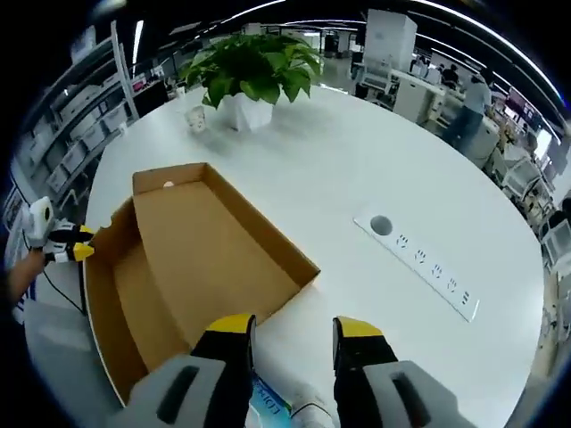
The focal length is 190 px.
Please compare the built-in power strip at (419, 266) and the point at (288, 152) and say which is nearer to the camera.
built-in power strip at (419, 266)
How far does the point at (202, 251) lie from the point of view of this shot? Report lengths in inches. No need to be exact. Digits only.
9
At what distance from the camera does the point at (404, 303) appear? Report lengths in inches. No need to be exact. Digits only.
9
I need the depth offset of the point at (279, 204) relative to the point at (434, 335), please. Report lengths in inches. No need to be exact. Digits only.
5
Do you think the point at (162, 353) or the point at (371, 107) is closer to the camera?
point at (162, 353)
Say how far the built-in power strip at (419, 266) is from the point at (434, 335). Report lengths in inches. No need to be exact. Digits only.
5
